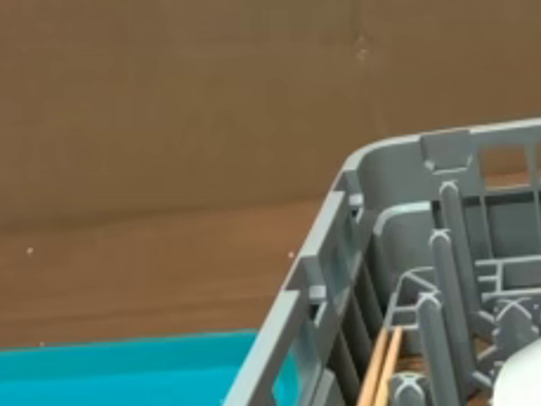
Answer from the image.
- the spot at (178,272) distance from lens (millimetres): 596
- distance from camera to the spot at (190,208) (millimetres): 709
- camera range to the spot at (98,36) (millimetres): 660
- the spot at (249,67) → the spot at (190,208) length (millimetres): 151
